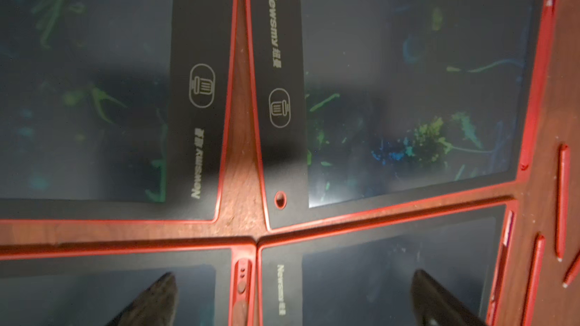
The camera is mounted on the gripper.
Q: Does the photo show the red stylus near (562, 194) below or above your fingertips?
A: above
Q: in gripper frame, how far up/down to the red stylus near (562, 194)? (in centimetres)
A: down by 4.5
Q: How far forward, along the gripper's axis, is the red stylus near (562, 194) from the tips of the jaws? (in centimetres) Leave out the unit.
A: 10.7
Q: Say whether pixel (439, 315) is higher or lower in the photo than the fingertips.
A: lower
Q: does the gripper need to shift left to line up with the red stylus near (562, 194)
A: no
